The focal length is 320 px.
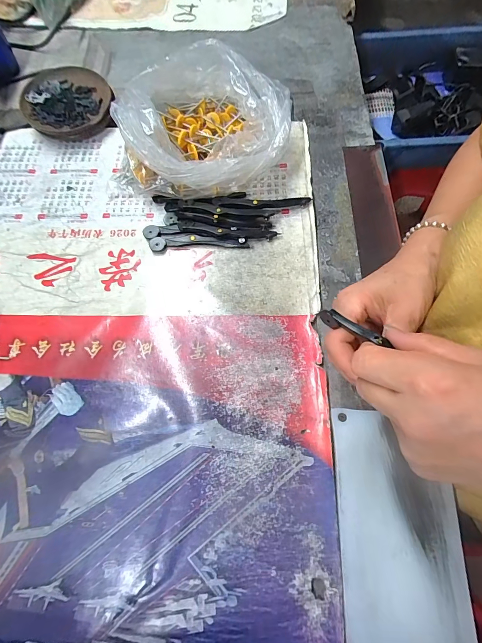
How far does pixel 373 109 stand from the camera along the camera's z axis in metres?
0.652

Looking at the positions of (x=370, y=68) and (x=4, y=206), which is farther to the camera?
(x=370, y=68)

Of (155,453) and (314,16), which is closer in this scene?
(155,453)

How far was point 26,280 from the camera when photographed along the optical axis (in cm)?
36.3

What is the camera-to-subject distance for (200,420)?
0.995 ft

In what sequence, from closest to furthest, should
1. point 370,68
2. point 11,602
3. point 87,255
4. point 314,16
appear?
1. point 11,602
2. point 87,255
3. point 314,16
4. point 370,68

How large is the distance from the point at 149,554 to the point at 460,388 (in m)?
0.270

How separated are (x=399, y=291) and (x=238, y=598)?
0.275 m

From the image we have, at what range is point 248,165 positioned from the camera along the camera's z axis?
0.346 meters

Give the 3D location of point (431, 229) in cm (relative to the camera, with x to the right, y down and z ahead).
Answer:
(17.3, -8.3, 29.1)

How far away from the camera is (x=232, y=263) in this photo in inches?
14.22

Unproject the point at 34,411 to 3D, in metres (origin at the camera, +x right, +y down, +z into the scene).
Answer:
(-0.201, 0.088, 0.313)

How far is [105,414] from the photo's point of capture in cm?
30.9

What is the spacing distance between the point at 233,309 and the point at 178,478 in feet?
0.556

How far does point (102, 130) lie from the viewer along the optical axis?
0.426 m

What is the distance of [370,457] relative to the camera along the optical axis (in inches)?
11.04

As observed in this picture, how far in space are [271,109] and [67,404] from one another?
0.390 meters

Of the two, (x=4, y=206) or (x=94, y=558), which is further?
(x=4, y=206)

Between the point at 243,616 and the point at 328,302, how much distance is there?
280mm

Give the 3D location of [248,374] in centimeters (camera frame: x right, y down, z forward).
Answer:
(0.8, 5.2, 31.9)

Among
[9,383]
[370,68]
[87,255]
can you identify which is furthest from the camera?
[370,68]

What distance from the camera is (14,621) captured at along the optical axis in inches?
10.14

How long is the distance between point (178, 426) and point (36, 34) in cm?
66.1
